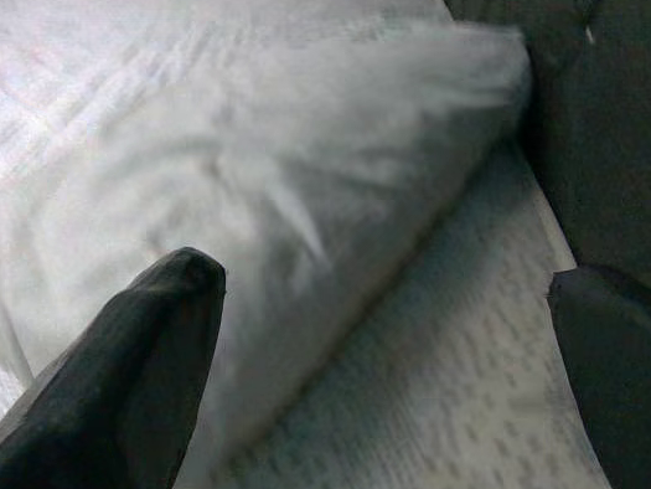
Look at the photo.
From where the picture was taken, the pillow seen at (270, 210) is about 33.5 centimetres away.
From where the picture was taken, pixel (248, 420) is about 29.8 centimetres away.
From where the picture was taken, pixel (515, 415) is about 35.9 centimetres away.
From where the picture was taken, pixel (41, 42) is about 108.6 centimetres away.
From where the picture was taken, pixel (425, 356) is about 40.4 centimetres away.
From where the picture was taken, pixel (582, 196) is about 45.4 centimetres away.
